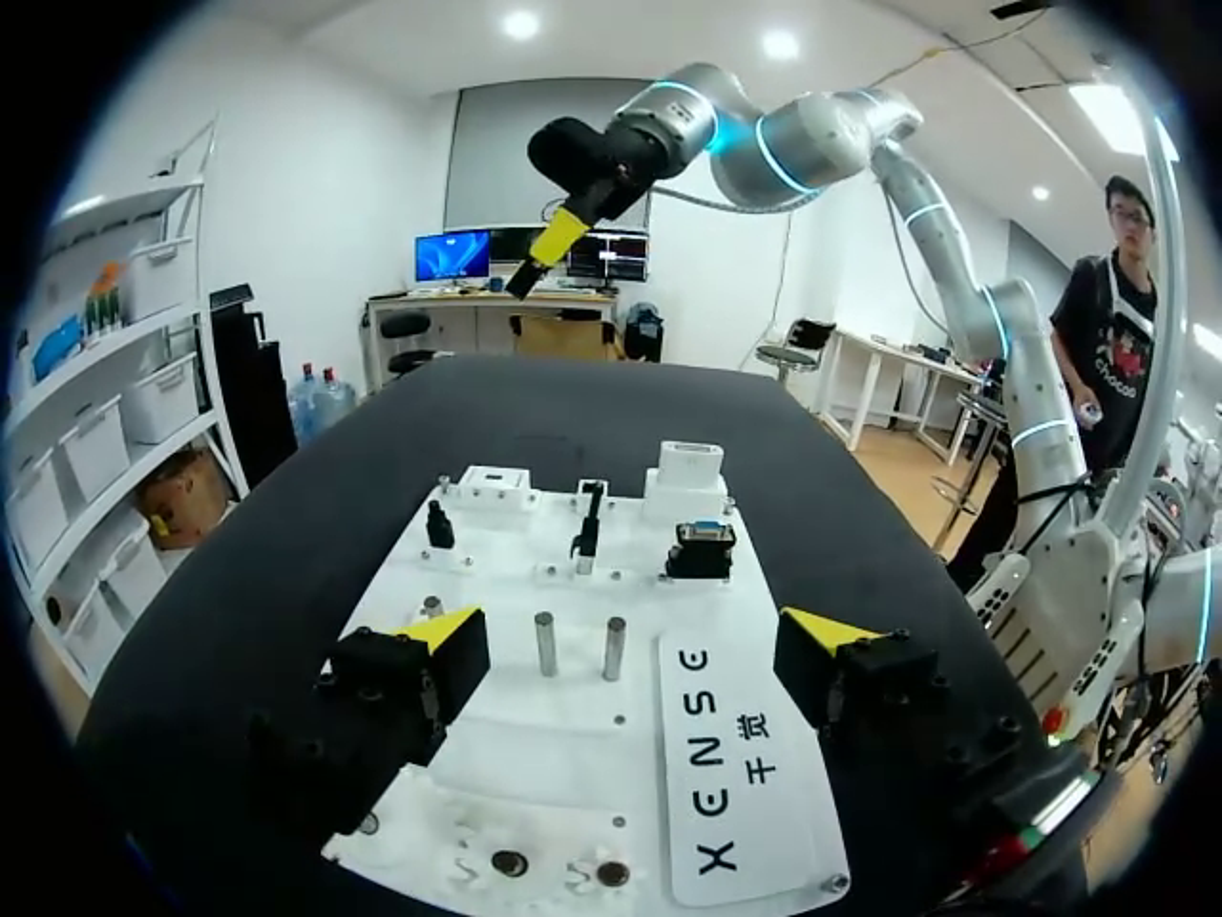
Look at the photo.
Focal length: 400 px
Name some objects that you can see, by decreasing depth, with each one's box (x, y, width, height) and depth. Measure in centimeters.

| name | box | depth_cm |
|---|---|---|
| computer monitor | [567, 231, 82, 52] | 259.2 |
| computer monitor | [416, 231, 75, 52] | 254.1 |
| black stool | [756, 319, 80, 67] | 212.9 |
| white desk | [815, 329, 166, 135] | 204.2 |
| black stool | [380, 309, 55, 67] | 189.6 |
| white plastic block | [643, 468, 84, 57] | 29.3 |
| white plastic block | [659, 441, 65, 48] | 28.6 |
| white plastic block | [447, 466, 91, 46] | 28.5 |
| metal peg | [603, 617, 23, 65] | 15.5 |
| metal peg | [535, 611, 23, 67] | 15.3 |

